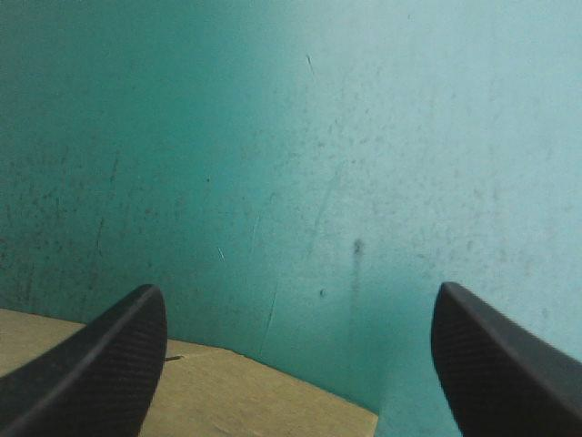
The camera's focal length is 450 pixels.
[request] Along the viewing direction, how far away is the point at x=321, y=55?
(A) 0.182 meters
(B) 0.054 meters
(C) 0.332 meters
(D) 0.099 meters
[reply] C
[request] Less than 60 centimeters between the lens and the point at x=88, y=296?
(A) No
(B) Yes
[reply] B
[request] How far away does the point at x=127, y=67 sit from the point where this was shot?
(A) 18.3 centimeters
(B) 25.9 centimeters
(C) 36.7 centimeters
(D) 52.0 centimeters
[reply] C
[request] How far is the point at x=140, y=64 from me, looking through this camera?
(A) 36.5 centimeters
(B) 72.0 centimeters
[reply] A
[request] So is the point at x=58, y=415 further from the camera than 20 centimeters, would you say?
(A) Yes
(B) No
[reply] B
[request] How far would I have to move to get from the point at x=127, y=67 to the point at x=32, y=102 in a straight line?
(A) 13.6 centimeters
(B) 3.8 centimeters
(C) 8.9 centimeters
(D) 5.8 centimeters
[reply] C
